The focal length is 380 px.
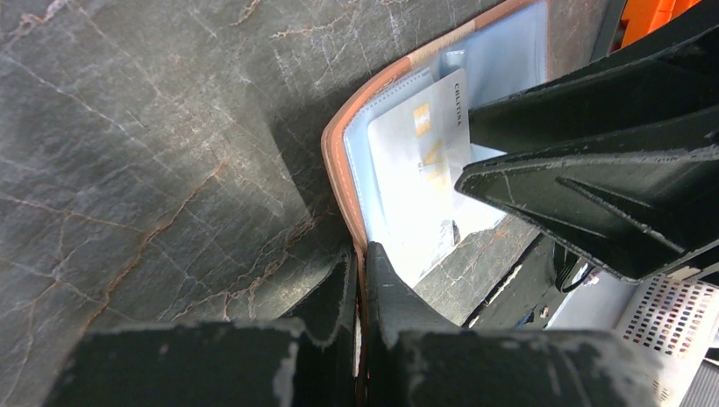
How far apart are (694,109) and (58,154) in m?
0.205

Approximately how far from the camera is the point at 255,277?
5.00 inches

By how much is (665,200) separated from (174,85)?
0.160 m

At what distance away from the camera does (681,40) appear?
0.421 feet

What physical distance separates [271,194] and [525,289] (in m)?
0.246

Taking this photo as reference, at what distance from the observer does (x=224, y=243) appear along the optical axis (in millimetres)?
116

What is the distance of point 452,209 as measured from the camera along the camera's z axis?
0.569 ft

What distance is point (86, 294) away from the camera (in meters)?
0.095

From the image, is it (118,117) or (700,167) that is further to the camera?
(700,167)

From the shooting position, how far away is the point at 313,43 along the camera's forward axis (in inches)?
4.58

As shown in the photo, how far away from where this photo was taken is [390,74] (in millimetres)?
136

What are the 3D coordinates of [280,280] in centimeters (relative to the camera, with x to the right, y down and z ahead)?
(-2.8, 2.7, 13.4)

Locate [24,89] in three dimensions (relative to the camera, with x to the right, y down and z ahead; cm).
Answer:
(-6.8, -2.3, 7.7)

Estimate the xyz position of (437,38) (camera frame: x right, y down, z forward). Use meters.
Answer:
(0.031, -0.065, 0.149)

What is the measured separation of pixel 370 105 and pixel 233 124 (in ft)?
0.156

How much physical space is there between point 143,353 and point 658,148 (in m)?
0.136

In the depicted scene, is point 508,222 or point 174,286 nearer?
point 174,286

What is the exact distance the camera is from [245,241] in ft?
0.397

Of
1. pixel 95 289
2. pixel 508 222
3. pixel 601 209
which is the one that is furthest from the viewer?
pixel 508 222

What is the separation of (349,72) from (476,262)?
0.491ft

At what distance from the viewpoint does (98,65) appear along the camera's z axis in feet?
0.275

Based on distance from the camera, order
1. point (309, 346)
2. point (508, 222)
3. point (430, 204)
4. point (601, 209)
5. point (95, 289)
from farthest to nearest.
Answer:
1. point (508, 222)
2. point (430, 204)
3. point (601, 209)
4. point (95, 289)
5. point (309, 346)

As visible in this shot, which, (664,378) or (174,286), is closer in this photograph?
(174,286)
